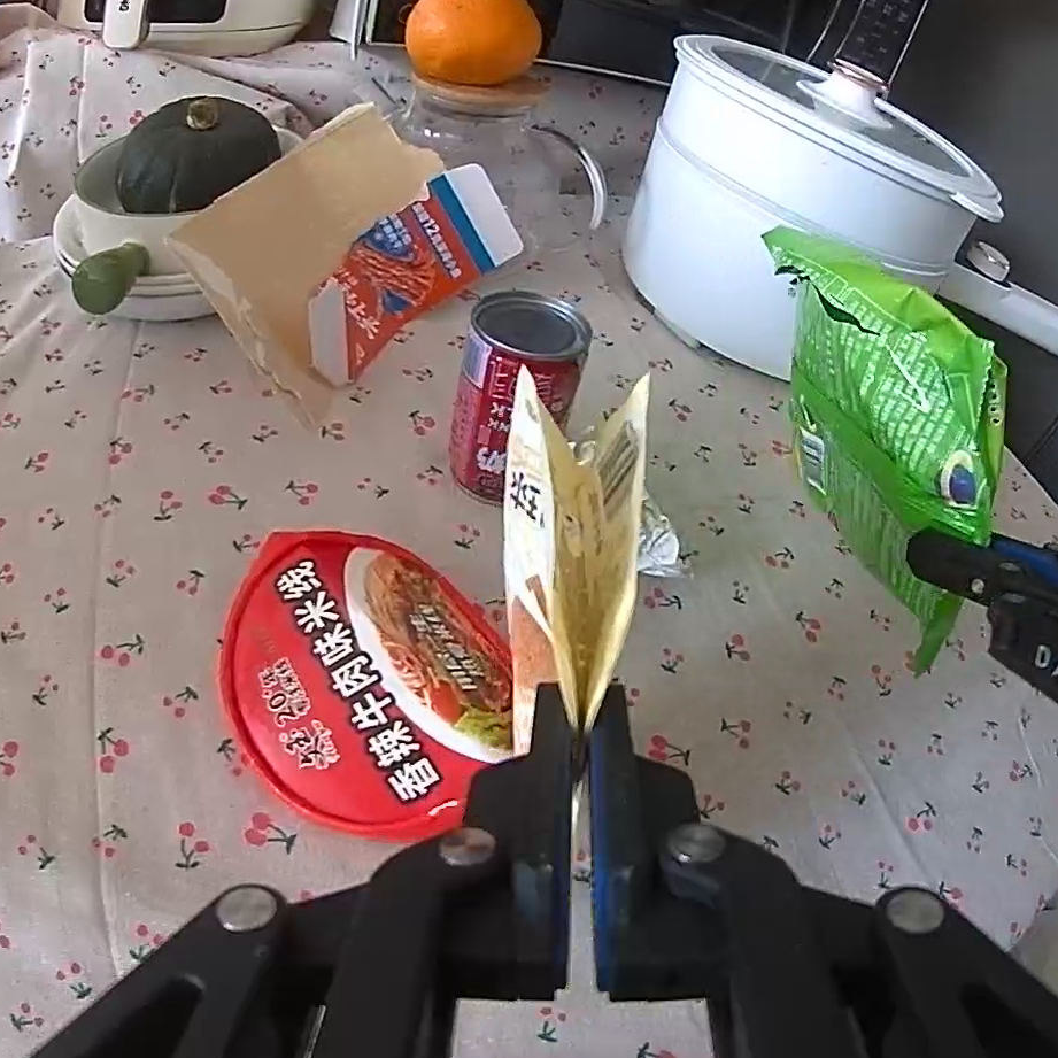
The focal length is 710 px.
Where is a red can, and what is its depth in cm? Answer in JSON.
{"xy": [516, 326], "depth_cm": 28.0}
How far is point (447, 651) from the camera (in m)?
0.24
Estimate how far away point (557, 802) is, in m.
0.09
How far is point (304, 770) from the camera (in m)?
0.21
